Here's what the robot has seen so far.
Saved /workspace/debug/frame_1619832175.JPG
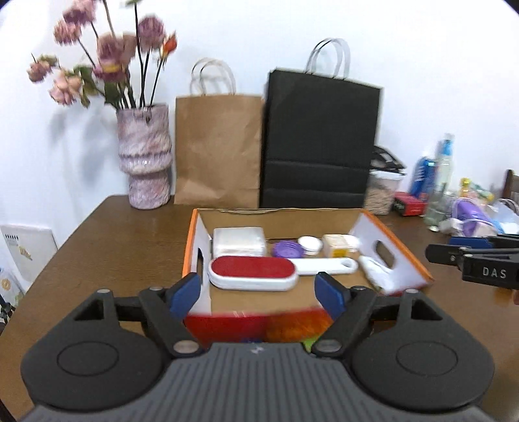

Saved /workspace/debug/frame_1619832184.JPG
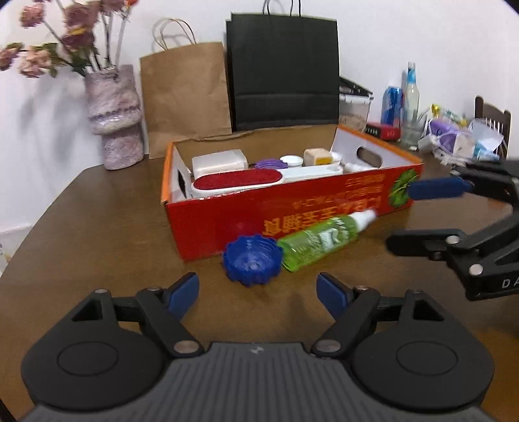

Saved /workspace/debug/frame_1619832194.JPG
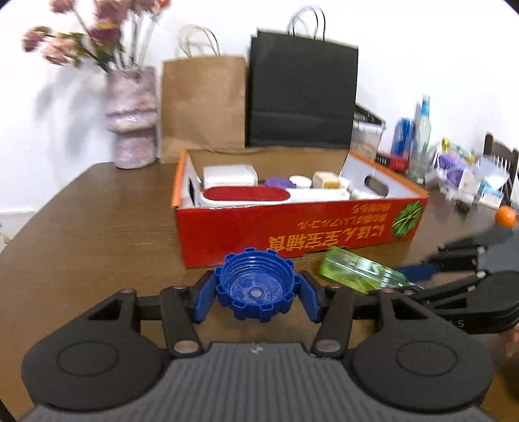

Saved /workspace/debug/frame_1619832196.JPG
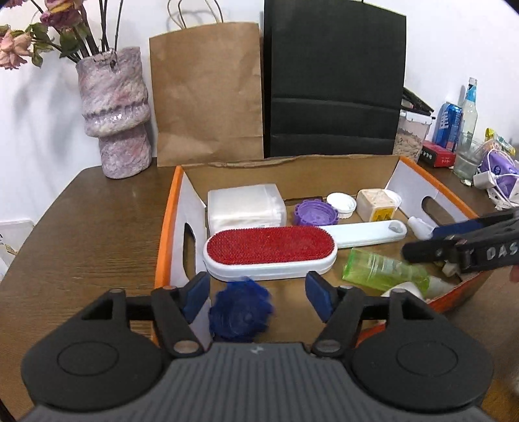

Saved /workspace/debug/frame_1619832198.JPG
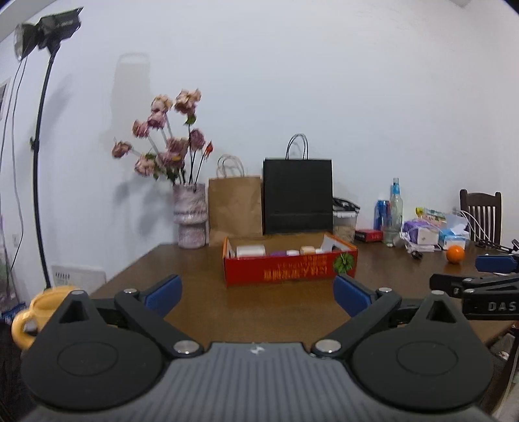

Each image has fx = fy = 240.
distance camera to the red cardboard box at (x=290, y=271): 0.553 meters
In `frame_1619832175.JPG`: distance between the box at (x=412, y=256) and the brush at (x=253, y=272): 0.250 meters
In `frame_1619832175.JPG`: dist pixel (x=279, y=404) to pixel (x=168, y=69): 0.649 meters
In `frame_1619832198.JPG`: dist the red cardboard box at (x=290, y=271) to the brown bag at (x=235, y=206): 0.440 meters
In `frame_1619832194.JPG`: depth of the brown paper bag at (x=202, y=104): 0.518 meters
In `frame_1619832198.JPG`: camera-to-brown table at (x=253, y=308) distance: 0.440 meters
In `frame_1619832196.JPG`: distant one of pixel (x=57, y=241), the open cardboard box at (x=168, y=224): Pixel (x=57, y=241)
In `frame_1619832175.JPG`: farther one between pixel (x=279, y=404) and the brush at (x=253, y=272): The brush at (x=253, y=272)
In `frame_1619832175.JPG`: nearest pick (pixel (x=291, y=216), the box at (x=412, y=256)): The box at (x=412, y=256)
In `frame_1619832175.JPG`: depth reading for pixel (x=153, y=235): 0.458 meters
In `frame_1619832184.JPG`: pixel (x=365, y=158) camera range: 0.394 meters
